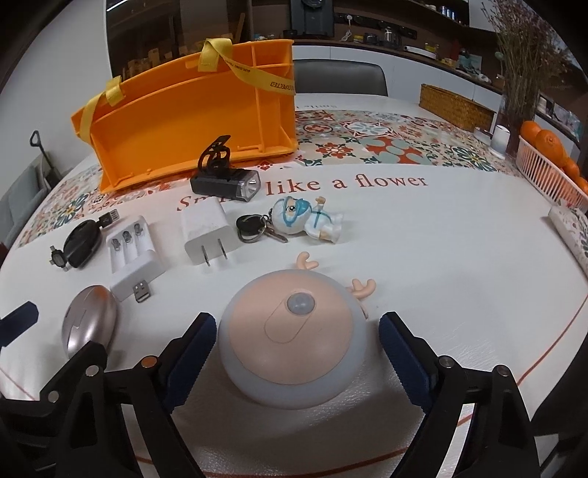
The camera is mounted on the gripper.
(1) How much deeper does pixel (330, 276) sit in the image than pixel (345, 353)?
Solution: 6.0 cm
(2) depth check: pixel (380, 87) vs pixel (128, 264), which is farther
Solution: Pixel (380, 87)
(3) Please tell me the depth of pixel (204, 248) as seen from the camera.
Solution: 14.7 cm
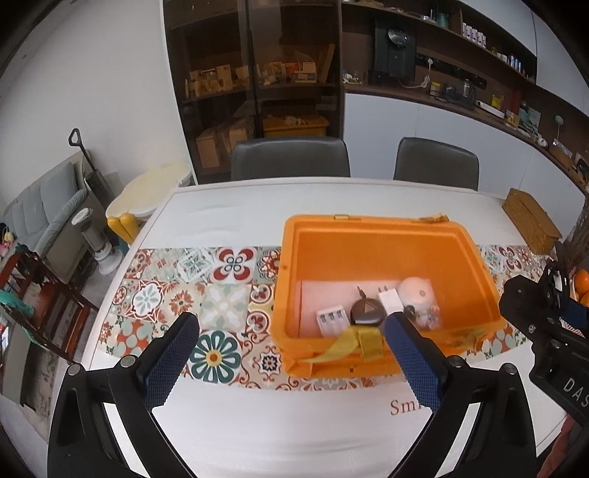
(4) How much deeper does pixel (397, 82) sit in the image than pixel (373, 318)?
Solution: 69.8 cm
(5) depth check: pixel (246, 435) vs pixel (364, 94), which is farther
Solution: Pixel (364, 94)
(6) Please tell me the depth of pixel (473, 293) as seen from the camera.
Solution: 24.5 cm
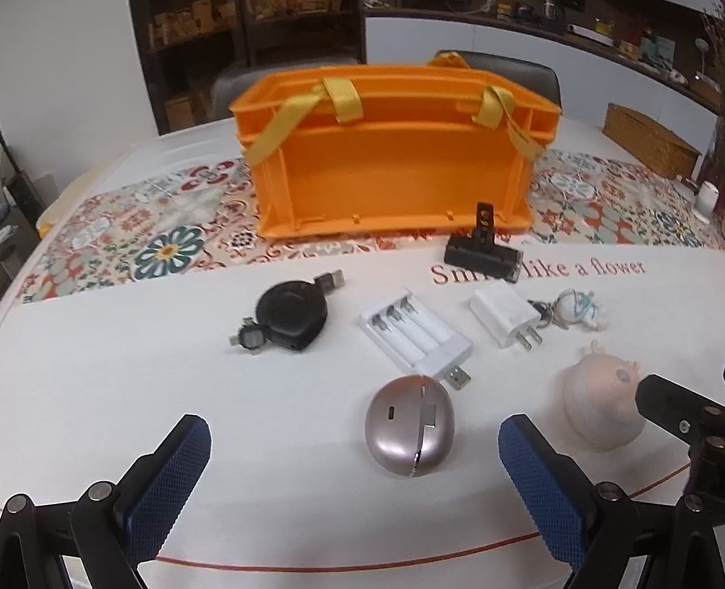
(7) How much deeper does pixel (211, 57) sit in the image than pixel (465, 435)?
Solution: 90.9 cm
(8) depth check: pixel (249, 186) vs pixel (609, 232), which is farther
Solution: Pixel (249, 186)
(9) Please tell me the depth of pixel (115, 448) as seen from the camera.
Solution: 19.1 cm
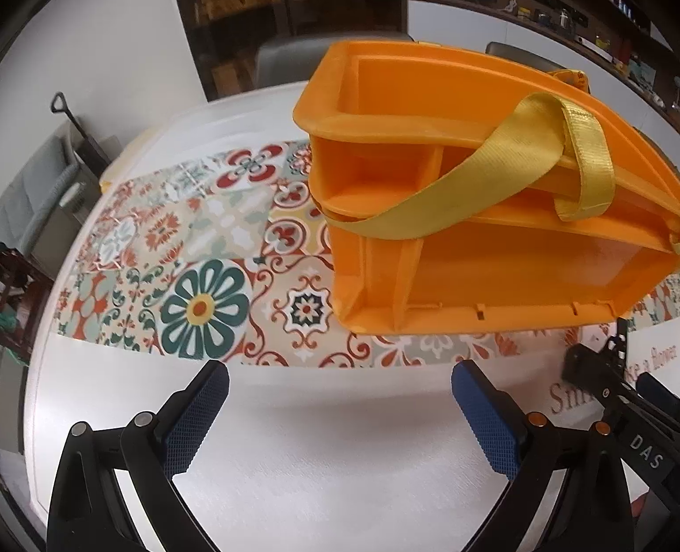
(10) depth check: pixel (348, 142) vs pixel (538, 271), which is farther
Solution: Pixel (538, 271)
(11) Please tell me the depth of pixel (374, 243) as seen from the camera.
Solution: 11.7 cm
